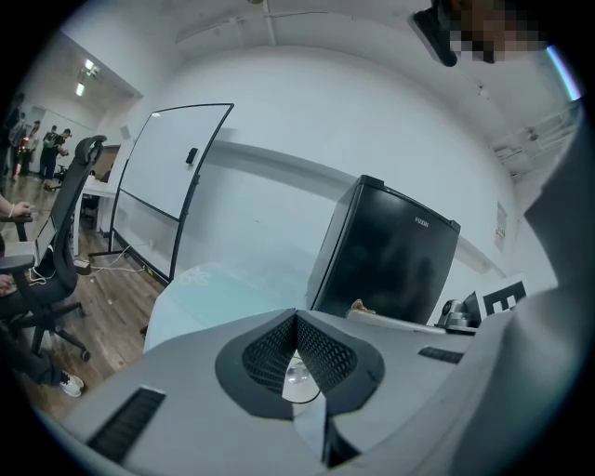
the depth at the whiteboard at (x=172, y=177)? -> Estimated at 71.5 cm.
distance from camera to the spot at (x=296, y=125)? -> 81.8 cm from the camera.
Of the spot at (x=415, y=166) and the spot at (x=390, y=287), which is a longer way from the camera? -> The spot at (x=415, y=166) is further.
